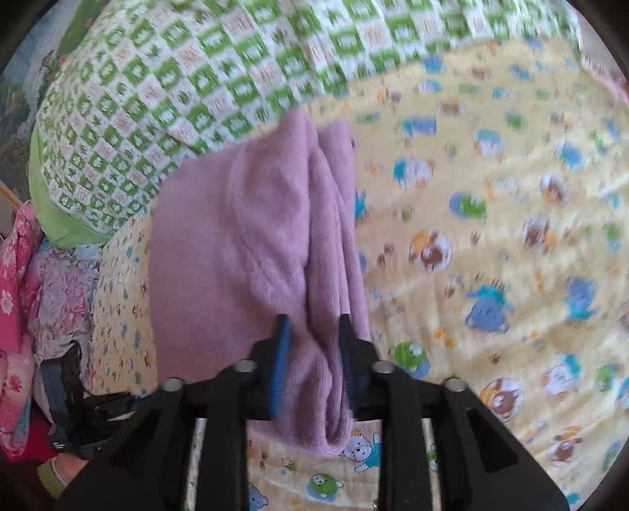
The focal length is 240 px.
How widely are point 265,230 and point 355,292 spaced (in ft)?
0.249

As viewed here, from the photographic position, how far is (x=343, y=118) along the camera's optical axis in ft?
0.790

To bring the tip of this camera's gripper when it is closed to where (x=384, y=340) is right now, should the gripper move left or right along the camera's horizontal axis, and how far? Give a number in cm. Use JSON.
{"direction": "right", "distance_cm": 4.8}

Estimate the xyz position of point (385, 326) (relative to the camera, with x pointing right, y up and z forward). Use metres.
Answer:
(0.051, -0.045, 0.157)

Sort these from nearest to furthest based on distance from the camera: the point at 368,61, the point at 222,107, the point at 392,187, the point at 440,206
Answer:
the point at 440,206 → the point at 392,187 → the point at 368,61 → the point at 222,107

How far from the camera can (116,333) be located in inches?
14.24

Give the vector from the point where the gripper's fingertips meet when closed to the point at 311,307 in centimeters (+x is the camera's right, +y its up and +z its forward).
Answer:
(-0.1, 0.7, 2.0)

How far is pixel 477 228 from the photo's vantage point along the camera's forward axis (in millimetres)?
143

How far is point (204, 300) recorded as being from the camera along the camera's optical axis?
200 mm

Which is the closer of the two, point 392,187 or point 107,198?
point 392,187

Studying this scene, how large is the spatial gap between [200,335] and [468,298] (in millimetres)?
216

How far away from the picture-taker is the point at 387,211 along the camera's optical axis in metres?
0.181

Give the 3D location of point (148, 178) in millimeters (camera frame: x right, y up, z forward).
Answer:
(-313, 158, 370)

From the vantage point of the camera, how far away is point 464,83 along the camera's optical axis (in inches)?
6.99

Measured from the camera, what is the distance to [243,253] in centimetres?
18.5

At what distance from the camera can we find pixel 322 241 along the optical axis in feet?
0.531

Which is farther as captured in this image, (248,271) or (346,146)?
(346,146)

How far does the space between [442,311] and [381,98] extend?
9.25 inches

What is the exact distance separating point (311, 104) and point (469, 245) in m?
0.261

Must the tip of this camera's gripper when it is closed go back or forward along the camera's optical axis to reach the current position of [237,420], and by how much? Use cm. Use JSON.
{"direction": "back", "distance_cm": 7.5}

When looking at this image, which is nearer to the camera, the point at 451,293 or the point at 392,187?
the point at 451,293

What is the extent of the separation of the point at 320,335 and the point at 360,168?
14.6 centimetres

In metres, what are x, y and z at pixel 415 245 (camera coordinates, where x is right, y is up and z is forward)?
(0.075, 0.011, 0.164)

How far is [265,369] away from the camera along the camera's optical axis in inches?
3.14

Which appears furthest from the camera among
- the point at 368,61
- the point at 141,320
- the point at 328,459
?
the point at 141,320

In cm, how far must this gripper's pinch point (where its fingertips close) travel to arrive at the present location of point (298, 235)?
6.4

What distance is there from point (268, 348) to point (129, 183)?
1.600 ft
